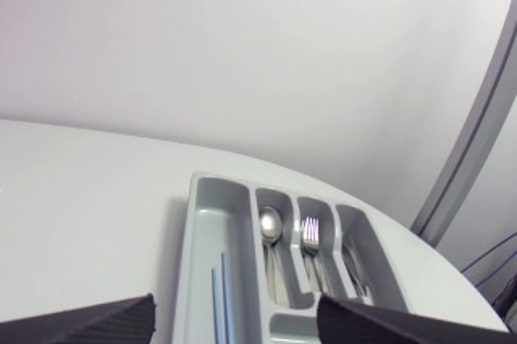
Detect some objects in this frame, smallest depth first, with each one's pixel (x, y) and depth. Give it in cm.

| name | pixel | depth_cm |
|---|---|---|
| silver spoon | [270, 223] | 53.6 |
| silver fork | [311, 238] | 54.1 |

